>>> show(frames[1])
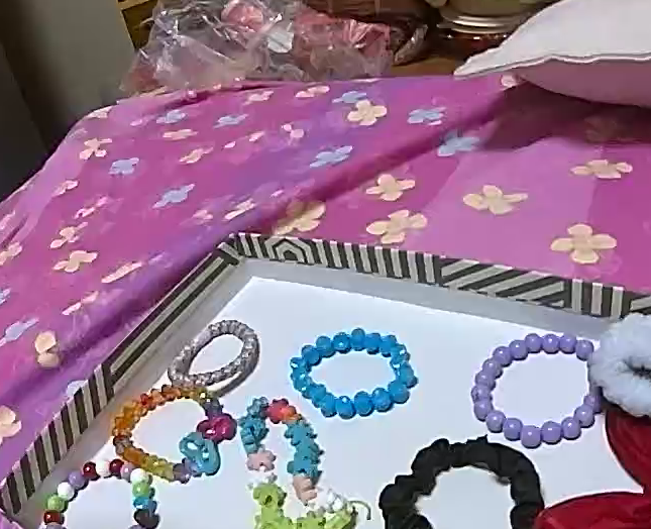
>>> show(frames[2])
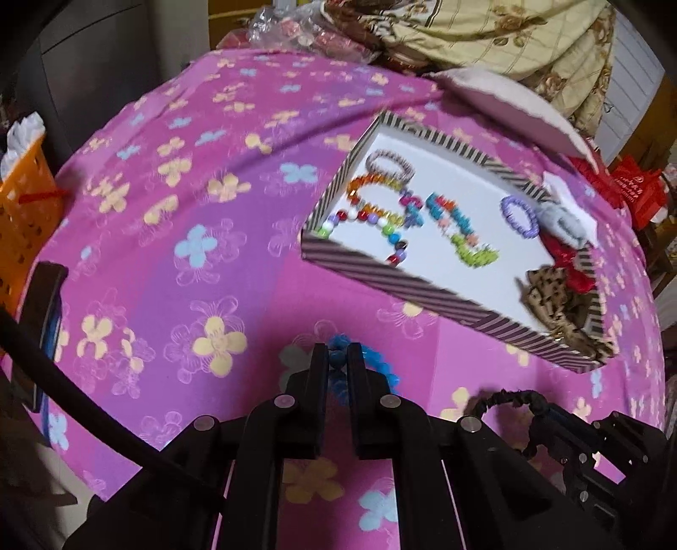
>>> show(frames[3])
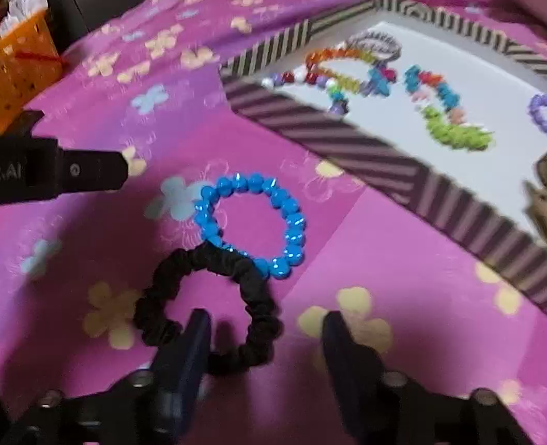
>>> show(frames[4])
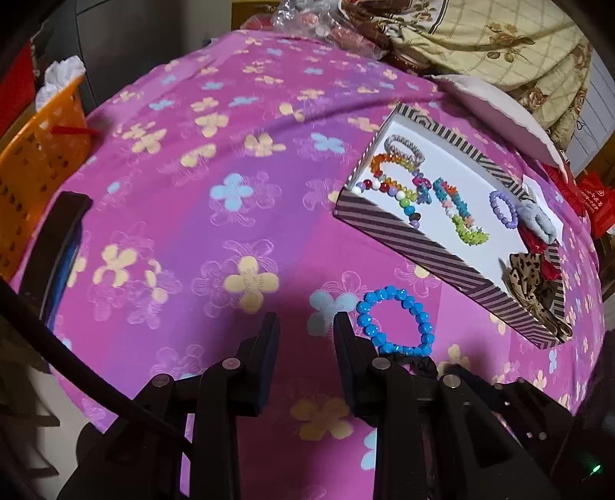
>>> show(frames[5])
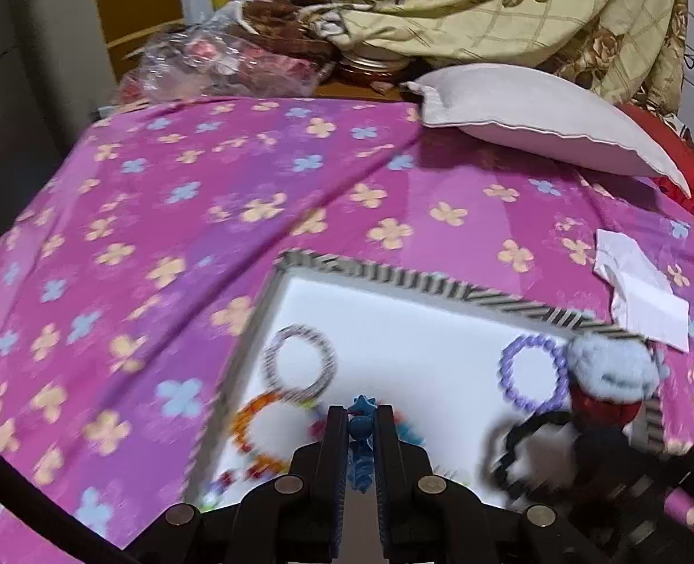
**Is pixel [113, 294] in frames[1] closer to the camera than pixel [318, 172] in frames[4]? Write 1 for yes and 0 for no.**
0

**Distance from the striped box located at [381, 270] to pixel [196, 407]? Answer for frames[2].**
Approx. 15.9 centimeters

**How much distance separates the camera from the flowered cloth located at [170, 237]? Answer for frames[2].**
Approx. 19.5 centimeters

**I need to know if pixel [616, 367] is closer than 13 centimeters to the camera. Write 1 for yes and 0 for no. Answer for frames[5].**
0

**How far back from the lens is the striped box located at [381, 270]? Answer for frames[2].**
Approx. 17.4 centimeters

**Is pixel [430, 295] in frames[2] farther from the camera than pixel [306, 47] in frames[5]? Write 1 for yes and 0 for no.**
0

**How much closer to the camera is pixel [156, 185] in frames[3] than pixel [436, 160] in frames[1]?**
31.5 centimeters

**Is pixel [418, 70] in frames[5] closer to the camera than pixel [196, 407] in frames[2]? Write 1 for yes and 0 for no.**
0

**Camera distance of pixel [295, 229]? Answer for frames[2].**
Approx. 21.6 centimeters

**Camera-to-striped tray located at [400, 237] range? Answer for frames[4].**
Approx. 18.1 centimeters

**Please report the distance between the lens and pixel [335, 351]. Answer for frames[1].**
Approx. 33.9 centimeters

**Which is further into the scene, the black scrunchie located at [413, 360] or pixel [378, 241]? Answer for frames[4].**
Pixel [378, 241]

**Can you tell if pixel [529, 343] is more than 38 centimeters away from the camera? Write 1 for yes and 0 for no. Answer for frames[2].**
0

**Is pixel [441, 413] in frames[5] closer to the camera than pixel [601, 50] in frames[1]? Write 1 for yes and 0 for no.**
1

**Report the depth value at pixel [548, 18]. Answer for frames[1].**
Approx. 46.0 centimeters

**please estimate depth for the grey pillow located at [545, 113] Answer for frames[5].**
Approx. 34.0 centimeters

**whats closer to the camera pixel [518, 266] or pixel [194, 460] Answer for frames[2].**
Pixel [194, 460]

